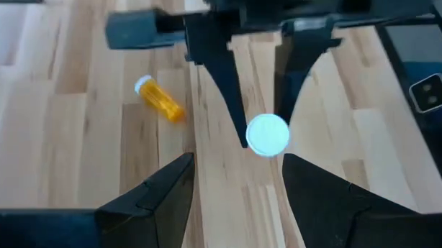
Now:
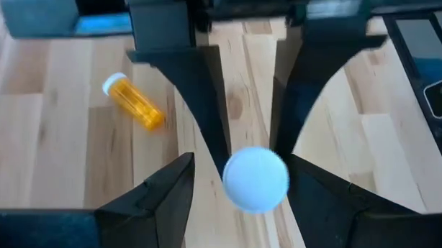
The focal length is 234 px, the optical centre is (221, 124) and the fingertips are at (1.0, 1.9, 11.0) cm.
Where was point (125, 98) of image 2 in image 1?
[152, 96]
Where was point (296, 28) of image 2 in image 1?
[289, 37]
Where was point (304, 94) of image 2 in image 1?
[295, 78]
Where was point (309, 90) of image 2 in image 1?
[298, 75]
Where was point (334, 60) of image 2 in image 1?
[312, 55]
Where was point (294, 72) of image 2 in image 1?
[288, 65]
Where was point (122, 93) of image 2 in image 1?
[149, 92]
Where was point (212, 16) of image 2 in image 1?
[234, 31]
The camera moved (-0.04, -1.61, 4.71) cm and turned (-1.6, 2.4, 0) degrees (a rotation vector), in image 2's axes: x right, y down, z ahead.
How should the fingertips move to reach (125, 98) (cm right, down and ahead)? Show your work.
Same point in image 1: (152, 96)
Lens distortion: small
Without the rotation = (152, 96) rotated by (1.6, -2.4, 0) degrees = (141, 89)
Parallax in x = 141 - 125 = 16 px
Pixels from centre = 141 - 221 = -80 px
Depth = (focal length · move right - pixels from centre · move ahead) / parallax = (234 · (-0.04) - (-80) · 4.71) / 16 = (-9.36 - (-376.8)) / 16 = 367.44 / 16 = 23.0 cm
Right of the camera = (x - centre x) · depth / focal length = (125 - 221) · 23.0 / 234 = -9.4 cm
Down from the camera = (y - centre y) · depth / focal length = (98 - 124) · 23.0 / 234 = -2.6 cm
Offset = (right, down, depth) - fingertips = (-9.4, -2.6, 23.0) - (1.0, 1.9, 11.0) = (-10.4, -4.5, 12.0) cm
Is that point where the fingertips would close? no
